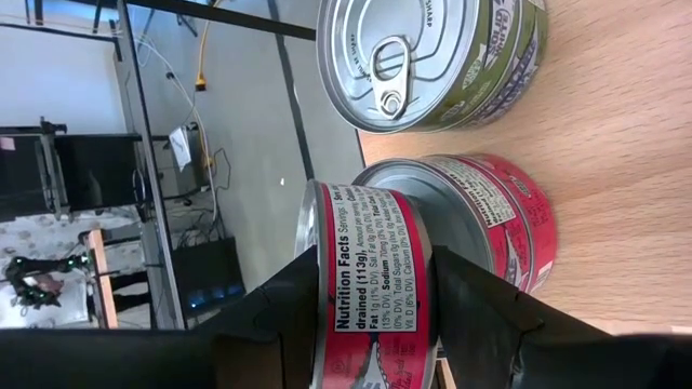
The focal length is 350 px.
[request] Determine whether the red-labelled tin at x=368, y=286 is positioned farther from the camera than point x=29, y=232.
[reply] no
